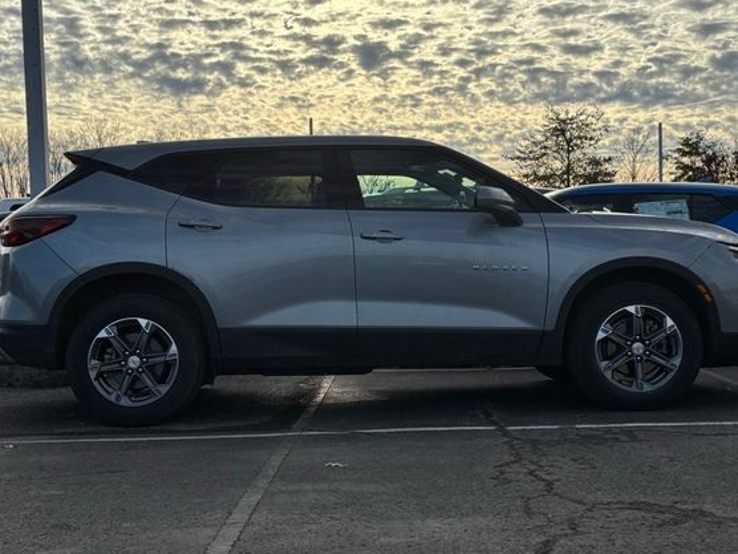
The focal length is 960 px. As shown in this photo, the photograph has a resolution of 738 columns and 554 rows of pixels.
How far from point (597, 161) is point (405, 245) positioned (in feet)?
112

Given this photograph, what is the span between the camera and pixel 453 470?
4965 mm

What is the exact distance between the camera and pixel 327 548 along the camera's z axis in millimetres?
3794

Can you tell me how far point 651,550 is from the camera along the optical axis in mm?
3668

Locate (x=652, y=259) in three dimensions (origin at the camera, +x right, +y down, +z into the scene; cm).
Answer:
(188, -11, 636)

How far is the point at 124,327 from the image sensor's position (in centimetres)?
625

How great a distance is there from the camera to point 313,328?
6.21 m

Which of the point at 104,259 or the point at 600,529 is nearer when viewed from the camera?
the point at 600,529

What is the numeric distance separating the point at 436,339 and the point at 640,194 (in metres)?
4.25

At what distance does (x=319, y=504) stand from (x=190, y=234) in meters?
2.43

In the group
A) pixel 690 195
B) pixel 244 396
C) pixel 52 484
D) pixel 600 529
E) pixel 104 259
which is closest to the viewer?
pixel 600 529

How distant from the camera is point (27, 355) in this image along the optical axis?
247 inches

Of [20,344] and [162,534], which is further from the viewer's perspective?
[20,344]

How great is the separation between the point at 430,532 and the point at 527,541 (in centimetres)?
40

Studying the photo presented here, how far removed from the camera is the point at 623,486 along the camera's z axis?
457cm

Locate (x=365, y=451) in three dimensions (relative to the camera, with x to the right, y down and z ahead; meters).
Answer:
(-0.02, 0.99, 5.51)

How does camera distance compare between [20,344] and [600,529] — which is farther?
[20,344]

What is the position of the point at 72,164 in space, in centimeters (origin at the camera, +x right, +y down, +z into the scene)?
(-201, -76, 655)

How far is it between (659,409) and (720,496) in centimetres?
211

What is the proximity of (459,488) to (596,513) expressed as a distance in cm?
72

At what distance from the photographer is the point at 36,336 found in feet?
20.5

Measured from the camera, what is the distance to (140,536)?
401cm

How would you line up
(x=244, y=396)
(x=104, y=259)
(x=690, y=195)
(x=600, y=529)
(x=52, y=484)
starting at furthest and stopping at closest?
(x=690, y=195) → (x=244, y=396) → (x=104, y=259) → (x=52, y=484) → (x=600, y=529)
